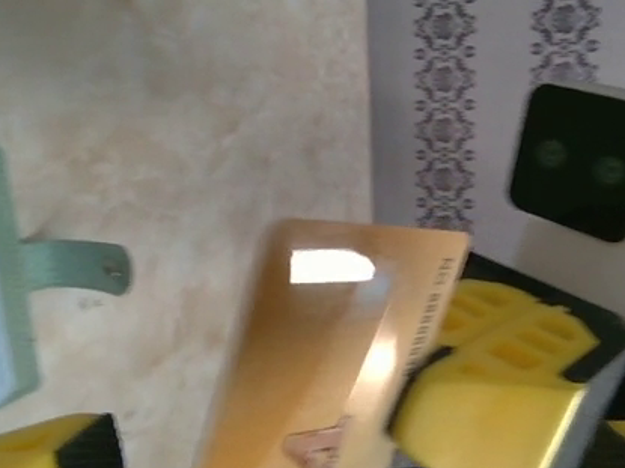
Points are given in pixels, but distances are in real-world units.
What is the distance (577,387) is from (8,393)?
219mm

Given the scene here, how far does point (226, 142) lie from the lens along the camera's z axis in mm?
396

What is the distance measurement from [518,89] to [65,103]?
52.3cm

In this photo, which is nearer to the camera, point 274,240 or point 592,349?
point 274,240

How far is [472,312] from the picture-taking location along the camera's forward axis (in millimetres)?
144

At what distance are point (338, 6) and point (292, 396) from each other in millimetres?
529

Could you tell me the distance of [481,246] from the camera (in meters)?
0.712

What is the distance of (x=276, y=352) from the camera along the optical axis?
0.284 feet

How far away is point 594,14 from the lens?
0.604 meters

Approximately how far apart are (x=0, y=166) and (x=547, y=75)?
22.45 inches

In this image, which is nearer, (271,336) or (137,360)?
(271,336)

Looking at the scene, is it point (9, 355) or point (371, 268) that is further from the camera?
point (9, 355)

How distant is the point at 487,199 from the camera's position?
0.696 meters

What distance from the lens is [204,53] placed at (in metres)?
0.367

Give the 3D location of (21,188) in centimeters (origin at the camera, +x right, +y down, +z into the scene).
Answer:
(-12.1, -1.9, 25.4)

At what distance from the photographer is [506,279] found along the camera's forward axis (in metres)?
0.179

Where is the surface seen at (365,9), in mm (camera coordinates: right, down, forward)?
(57, -240, 630)
